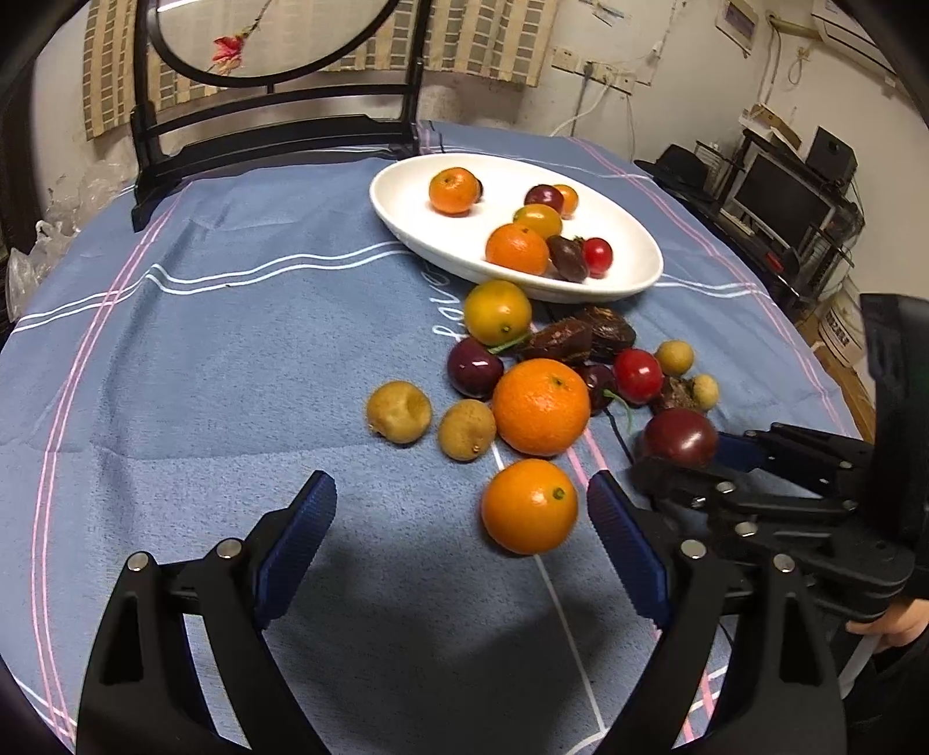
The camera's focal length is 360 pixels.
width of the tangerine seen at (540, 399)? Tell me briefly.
Around 43 mm, I'd say.
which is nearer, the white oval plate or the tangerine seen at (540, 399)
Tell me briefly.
Should be the tangerine.
